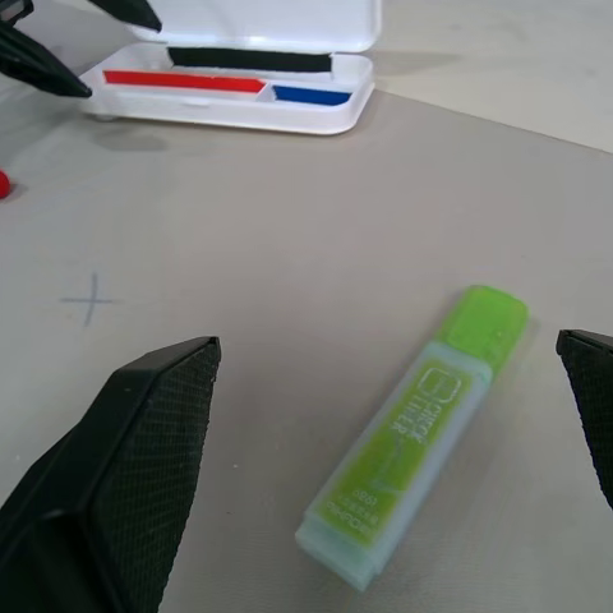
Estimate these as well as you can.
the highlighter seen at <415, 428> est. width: 25 mm
